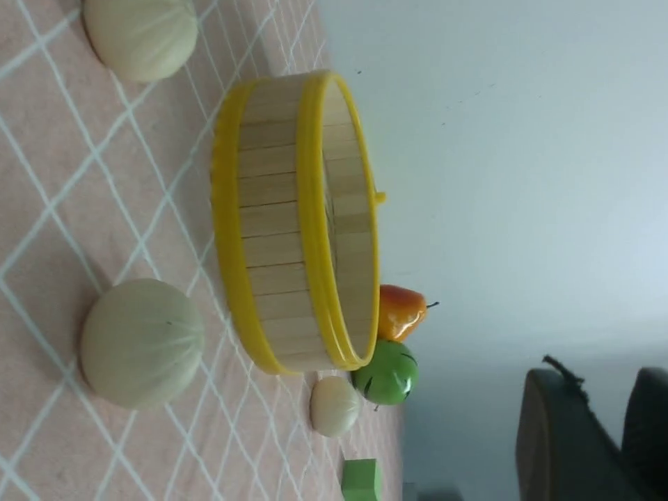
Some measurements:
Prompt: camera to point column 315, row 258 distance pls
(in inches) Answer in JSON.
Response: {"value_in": 14.9}

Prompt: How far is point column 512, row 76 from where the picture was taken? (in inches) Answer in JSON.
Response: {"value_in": 30.6}

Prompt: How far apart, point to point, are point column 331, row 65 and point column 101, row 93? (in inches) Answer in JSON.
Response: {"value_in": 21.3}

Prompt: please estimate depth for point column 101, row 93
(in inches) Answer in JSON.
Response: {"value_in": 11.6}

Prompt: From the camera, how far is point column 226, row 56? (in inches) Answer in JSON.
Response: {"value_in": 18.4}

